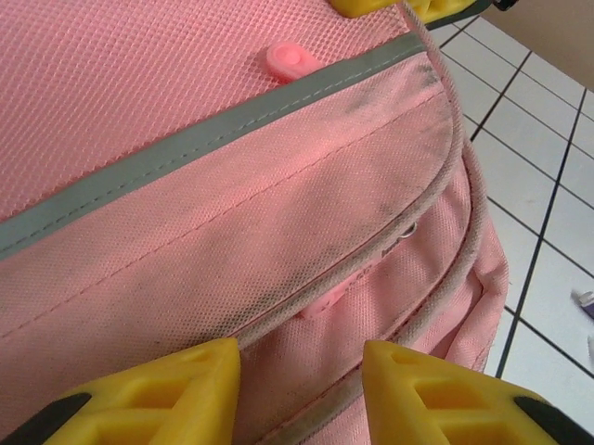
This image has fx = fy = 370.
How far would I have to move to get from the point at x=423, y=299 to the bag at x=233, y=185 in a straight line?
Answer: Looks like 68mm.
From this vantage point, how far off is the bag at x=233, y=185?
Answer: Approximately 106mm.
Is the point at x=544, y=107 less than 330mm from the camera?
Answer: nope
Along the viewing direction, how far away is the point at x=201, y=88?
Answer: 115mm.
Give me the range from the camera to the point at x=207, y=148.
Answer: I'd say 109mm.
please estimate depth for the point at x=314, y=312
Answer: It's about 110mm away.
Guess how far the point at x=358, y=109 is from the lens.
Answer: It's 117mm away.
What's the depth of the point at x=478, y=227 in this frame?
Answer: 120mm, roughly.
